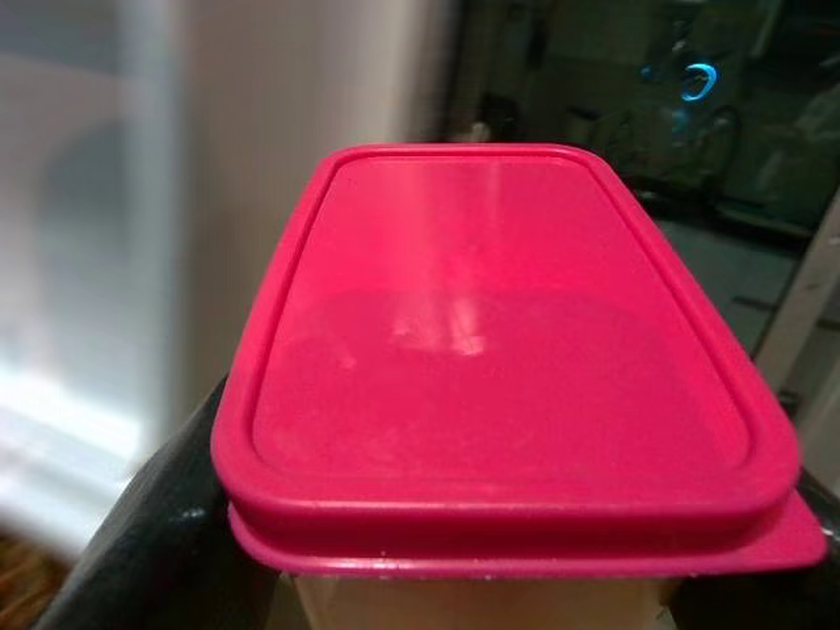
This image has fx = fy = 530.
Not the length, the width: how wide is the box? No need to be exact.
~60 millimetres
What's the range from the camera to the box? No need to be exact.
~63 millimetres
